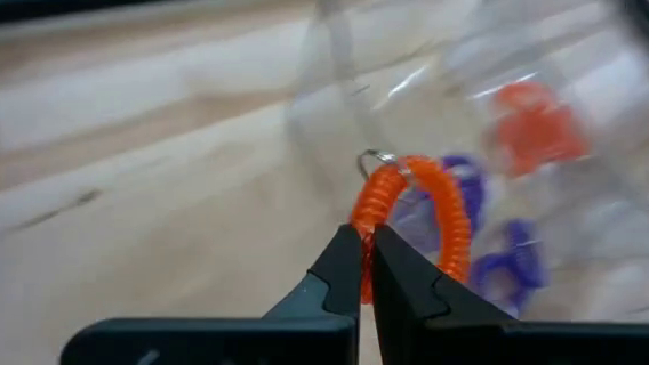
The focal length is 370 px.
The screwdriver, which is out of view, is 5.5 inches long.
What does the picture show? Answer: A black gripper is at an orange coiled loop with a metal ring, above a pale wooden surface with a clear container holding purple and orange items.
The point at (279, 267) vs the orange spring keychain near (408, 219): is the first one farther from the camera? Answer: No.
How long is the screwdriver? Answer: The screwdriver is 5.5 inches long.
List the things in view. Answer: There is a black gripper, an orange coiled loop with a metal ring, purple items, another orange item, a clear container and a wooden surface.
